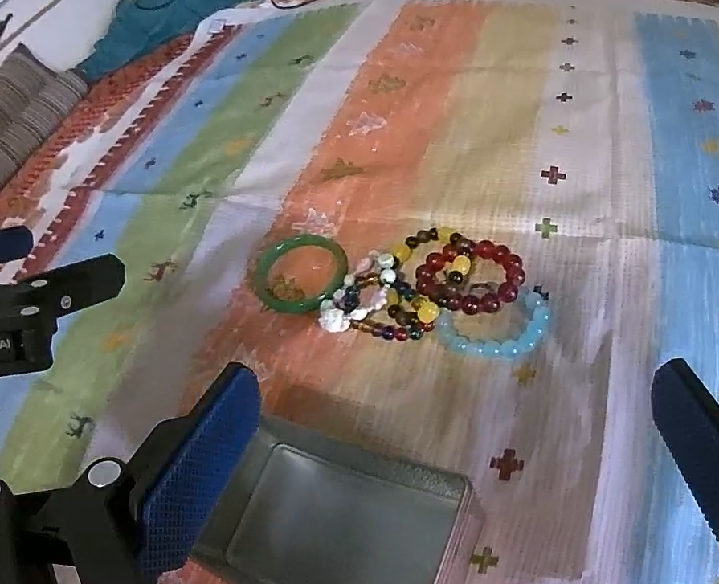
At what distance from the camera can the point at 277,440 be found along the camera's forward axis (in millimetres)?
297

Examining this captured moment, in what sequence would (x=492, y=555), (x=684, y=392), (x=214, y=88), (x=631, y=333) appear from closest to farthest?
(x=684, y=392), (x=492, y=555), (x=631, y=333), (x=214, y=88)

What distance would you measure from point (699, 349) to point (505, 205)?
0.181 meters

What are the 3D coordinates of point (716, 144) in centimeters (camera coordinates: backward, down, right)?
(-33.5, -12.5, 30.8)

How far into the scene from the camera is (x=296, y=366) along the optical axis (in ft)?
1.123

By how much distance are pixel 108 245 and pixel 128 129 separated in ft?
0.808

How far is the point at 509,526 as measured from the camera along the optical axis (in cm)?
24.1

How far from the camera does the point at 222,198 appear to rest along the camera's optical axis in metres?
0.465

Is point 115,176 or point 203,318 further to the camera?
point 115,176

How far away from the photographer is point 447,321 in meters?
0.325

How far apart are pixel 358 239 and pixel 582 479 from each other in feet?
0.801

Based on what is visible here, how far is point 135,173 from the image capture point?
1.824 feet

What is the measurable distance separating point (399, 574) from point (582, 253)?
243mm

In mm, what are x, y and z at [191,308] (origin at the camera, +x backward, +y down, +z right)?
(-398, 16, -141)

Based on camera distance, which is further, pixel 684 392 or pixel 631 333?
pixel 631 333

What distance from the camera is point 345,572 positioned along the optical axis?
0.824 feet

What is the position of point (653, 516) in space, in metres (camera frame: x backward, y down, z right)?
(-0.213, 0.128, 0.150)

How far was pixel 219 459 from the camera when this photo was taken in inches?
3.91

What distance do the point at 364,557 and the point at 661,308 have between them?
241mm

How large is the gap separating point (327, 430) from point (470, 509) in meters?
0.124

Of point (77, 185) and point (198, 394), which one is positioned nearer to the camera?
point (198, 394)

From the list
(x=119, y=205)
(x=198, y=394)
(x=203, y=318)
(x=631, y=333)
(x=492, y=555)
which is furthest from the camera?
(x=119, y=205)

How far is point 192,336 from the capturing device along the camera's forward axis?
37.9 cm
